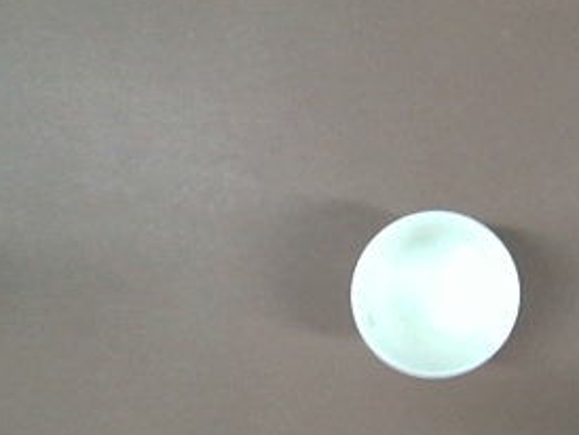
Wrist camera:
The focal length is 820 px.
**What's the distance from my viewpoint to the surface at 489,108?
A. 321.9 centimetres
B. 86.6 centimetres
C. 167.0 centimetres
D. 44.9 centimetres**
D.

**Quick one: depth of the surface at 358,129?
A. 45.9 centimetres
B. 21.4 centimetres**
A.

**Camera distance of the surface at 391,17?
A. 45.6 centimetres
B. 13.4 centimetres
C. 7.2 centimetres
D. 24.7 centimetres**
A.

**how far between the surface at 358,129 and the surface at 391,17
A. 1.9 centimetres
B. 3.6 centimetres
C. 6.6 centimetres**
C.

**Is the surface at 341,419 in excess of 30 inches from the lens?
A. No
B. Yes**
A.

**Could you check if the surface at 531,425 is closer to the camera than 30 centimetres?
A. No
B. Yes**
A.

